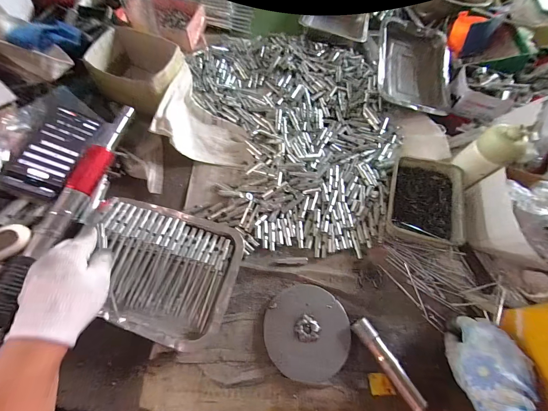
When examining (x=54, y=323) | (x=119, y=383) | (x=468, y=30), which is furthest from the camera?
(x=468, y=30)

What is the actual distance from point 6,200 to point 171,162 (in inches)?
9.90

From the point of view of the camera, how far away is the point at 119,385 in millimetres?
327

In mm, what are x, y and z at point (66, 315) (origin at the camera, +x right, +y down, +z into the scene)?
(-196, 104, 239)

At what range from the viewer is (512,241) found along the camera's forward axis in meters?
0.40

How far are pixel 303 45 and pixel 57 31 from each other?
531 millimetres

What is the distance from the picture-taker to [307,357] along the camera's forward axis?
35.7cm

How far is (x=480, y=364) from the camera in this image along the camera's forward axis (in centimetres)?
30.4

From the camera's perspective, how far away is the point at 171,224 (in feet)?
1.36

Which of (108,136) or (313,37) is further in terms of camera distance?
(313,37)

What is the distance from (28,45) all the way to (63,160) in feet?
0.64

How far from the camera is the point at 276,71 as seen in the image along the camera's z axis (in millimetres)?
643

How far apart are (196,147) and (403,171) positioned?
1.406 ft

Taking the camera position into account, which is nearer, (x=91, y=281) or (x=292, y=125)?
(x=91, y=281)

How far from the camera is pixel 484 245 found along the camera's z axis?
43.5 cm

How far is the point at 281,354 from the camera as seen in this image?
1.166 ft

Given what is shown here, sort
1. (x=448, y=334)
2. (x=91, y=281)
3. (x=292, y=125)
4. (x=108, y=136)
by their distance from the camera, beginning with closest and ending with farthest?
(x=91, y=281)
(x=448, y=334)
(x=108, y=136)
(x=292, y=125)

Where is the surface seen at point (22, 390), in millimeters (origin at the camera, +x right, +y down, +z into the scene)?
(-215, 158, 216)

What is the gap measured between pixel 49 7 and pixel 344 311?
0.88m

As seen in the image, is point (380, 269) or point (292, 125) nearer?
point (380, 269)

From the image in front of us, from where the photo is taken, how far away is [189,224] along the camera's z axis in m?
0.42

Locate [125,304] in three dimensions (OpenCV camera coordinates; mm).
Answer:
(-214, 142, 365)

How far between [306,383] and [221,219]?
0.28 m
